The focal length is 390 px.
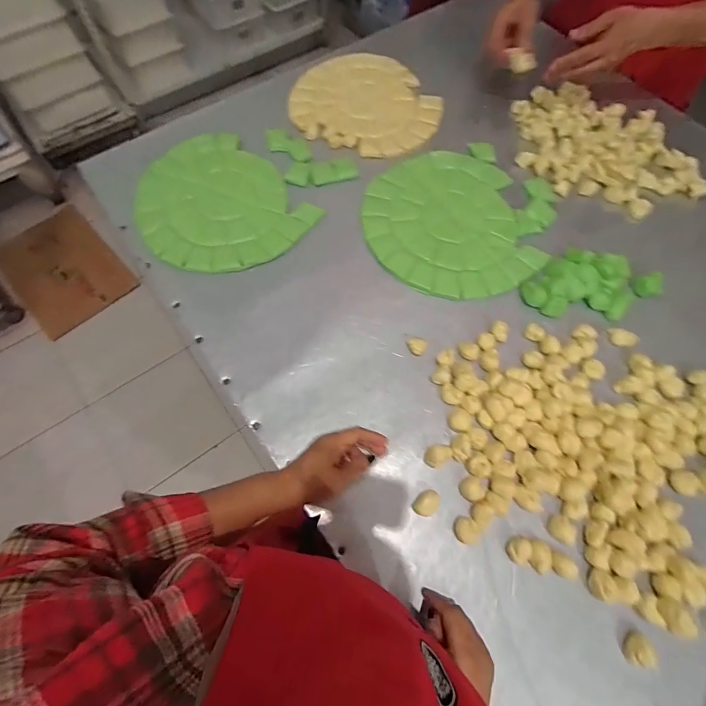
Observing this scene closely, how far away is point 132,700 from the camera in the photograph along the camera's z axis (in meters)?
0.16

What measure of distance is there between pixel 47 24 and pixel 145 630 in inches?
95.25

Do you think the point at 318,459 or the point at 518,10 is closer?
the point at 318,459

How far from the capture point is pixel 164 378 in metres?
1.34

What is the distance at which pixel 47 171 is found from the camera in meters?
1.81

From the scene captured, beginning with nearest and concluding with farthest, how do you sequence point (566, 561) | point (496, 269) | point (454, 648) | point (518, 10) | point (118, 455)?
1. point (454, 648)
2. point (566, 561)
3. point (496, 269)
4. point (518, 10)
5. point (118, 455)

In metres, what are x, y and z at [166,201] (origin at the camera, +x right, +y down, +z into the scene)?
(-0.331, -0.269, 0.684)

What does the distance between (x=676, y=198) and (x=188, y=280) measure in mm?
920

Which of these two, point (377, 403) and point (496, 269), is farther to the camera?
point (496, 269)

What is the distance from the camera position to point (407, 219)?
673mm

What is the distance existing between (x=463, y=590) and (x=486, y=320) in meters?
0.40

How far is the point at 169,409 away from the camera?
4.404 ft

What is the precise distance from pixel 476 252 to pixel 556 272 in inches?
5.11

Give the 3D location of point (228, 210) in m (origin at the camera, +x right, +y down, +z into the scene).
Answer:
(-0.224, -0.256, 0.694)

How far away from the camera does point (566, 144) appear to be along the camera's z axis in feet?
2.53

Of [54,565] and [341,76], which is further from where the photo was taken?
[341,76]

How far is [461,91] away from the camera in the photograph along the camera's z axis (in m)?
0.84

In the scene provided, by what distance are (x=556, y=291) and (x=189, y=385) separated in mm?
1187

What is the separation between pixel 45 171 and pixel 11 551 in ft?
7.11

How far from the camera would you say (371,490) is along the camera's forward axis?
0.52 meters

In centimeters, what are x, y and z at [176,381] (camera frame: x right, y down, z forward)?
(-61.5, 10.0, 134.5)

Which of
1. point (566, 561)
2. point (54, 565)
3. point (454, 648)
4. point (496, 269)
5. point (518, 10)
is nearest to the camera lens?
point (54, 565)

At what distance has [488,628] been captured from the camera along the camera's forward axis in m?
0.46
